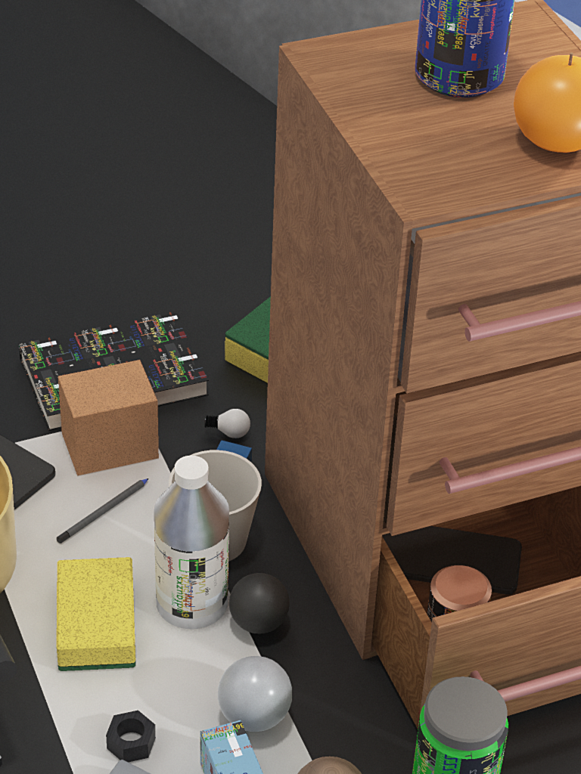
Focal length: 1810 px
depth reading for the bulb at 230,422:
1.89 m
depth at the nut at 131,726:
1.61 m
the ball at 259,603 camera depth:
1.67 m
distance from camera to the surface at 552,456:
1.53 m
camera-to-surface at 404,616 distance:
1.59 m
